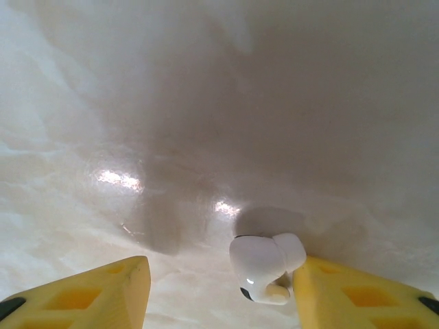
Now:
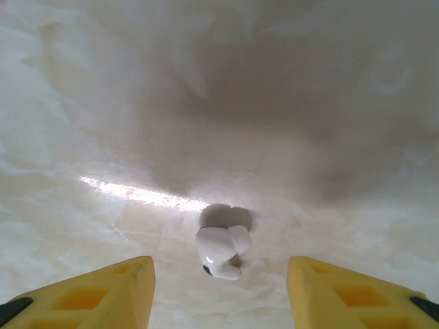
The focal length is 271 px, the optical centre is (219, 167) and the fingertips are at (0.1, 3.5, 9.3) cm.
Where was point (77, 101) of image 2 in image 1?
[77, 58]
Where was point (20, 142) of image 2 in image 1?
[10, 115]
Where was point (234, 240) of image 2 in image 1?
[281, 252]
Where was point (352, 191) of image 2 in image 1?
out of view
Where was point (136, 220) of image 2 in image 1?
[149, 219]
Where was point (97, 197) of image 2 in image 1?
[102, 188]
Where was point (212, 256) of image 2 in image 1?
[253, 274]
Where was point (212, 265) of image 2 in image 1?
[253, 287]
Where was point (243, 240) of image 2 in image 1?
[293, 254]
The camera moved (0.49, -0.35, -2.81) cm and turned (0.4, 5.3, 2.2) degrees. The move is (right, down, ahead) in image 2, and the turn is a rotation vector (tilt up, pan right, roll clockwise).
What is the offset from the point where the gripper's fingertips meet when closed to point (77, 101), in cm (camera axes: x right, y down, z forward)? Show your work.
In image 1: (77, 58)
Lens distortion: small
Corrected for the turn = (77, 58) rotated by (-0.4, -5.3, -2.2) degrees = (39, 60)
Parallax in y = 60 - 101 = -41 px
Pixels from centre = 60 - 167 = -107 px
Depth = (focal length * move down - pixels from centre * move ahead) / parallax = (271 * (-0.35) - (-107) * (-2.81)) / (-41) = (-94.85 - 300.67) / (-41) = -395.52 / (-41) = 9.6 cm
Right of the camera = (x - centre x) * depth / focal length = (77 - 219) * 9.6 / 271 = -5.0 cm
Down from the camera = (y - centre y) * depth / focal length = (101 - 167) * 9.6 / 271 = -2.3 cm
From the fingertips = (right, down, depth) - fingertips = (-5.0, -2.3, 9.6) - (0.1, 3.5, 9.3) = (-5.1, -5.8, 0.3) cm
Is that point where the fingertips would close? no
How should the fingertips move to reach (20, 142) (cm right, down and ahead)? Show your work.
In image 1: (10, 115)
Lens distortion: small
Corrected for the turn = (10, 115) rotated by (-0.4, -5.3, -2.2) degrees = (-35, 122)
Parallax in x = -35 - 20 = -55 px
Pixels from centre = -35 - 219 = -254 px
Depth = (focal length * move right - pixels from centre * move ahead) / parallax = (271 * 0.49 - (-254) * (-2.81)) / (-55) = (132.79 - 713.74) / (-55) = -580.95 / (-55) = 10.6 cm
Right of the camera = (x - centre x) * depth / focal length = (20 - 219) * 10.6 / 271 = -7.8 cm
Down from the camera = (y - centre y) * depth / focal length = (142 - 167) * 10.6 / 271 = -1.0 cm
From the fingertips = (right, down, depth) - fingertips = (-7.8, -1.0, 10.6) - (0.1, 3.5, 9.3) = (-7.9, -4.5, 1.3) cm
Is that point where the fingertips would close? no
